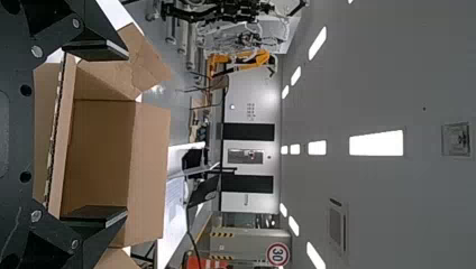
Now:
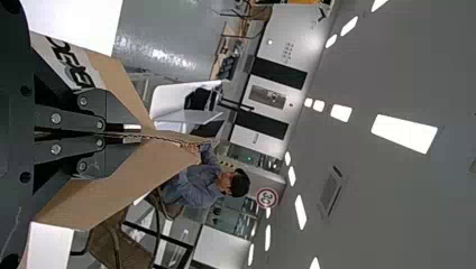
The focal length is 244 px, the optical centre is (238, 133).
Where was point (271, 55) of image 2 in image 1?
[237, 118]
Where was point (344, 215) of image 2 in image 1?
[359, 243]
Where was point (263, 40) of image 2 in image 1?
[226, 107]
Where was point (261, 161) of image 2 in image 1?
[257, 224]
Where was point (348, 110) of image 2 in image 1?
[322, 143]
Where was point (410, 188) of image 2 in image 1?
[405, 191]
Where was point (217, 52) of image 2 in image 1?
[189, 124]
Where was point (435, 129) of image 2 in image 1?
[400, 131]
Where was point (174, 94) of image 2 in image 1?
[172, 157]
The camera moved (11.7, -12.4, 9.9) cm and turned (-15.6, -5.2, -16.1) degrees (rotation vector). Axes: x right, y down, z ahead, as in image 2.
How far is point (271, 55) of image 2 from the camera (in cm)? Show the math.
Match in image 1: (237, 118)
Lens distortion: small
Corrected for the turn = (237, 118) rotated by (15.6, 5.2, 16.1) degrees = (274, 53)
Parallax in x = 274 - 271 = 3 px, too small to triangulate
Depth by eye: about 985.4 cm
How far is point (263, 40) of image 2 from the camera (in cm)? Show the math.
Match in image 1: (226, 107)
Lens distortion: small
Corrected for the turn = (226, 107) rotated by (15.6, 5.2, 16.1) degrees = (266, 37)
Parallax in x = 266 - 263 = 3 px, too small to triangulate
Depth by eye: about 981.5 cm
